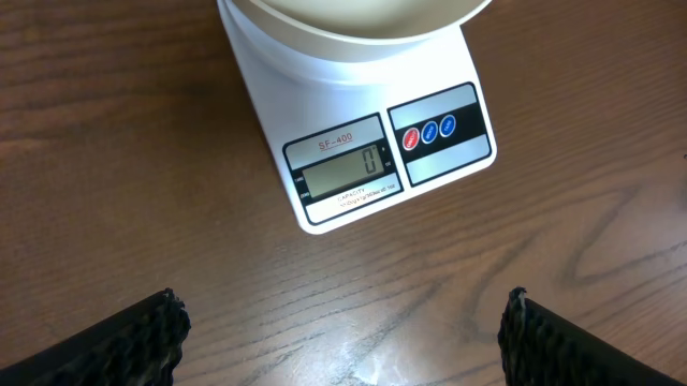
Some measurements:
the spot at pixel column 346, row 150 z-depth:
22.4 centimeters
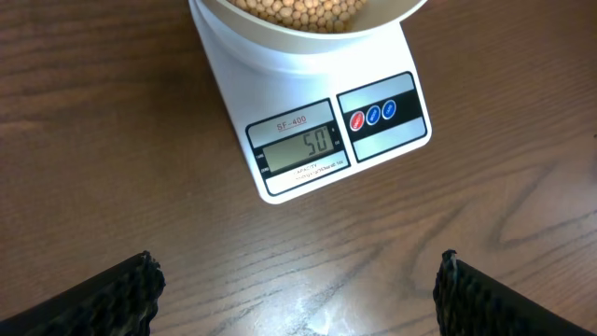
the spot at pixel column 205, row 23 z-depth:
21.1 centimeters
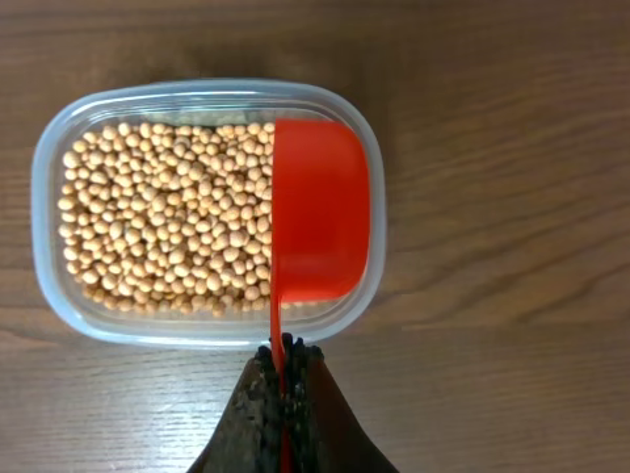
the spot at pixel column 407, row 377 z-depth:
27.0 centimeters
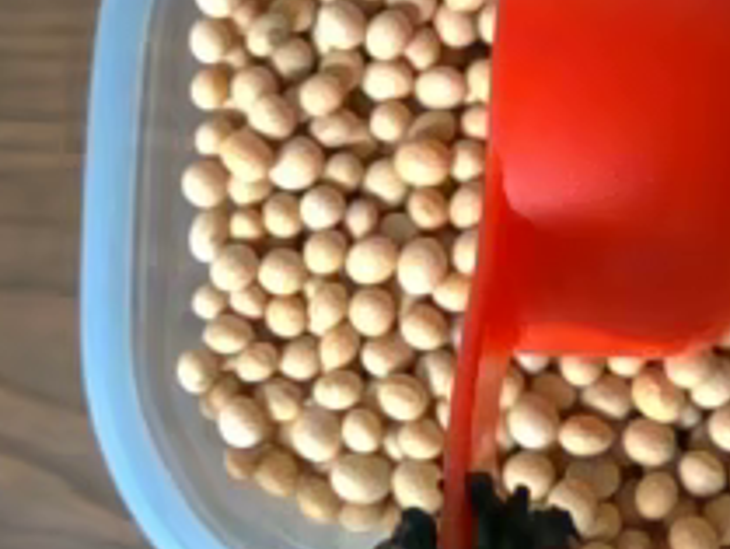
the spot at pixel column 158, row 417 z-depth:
16.1 centimeters
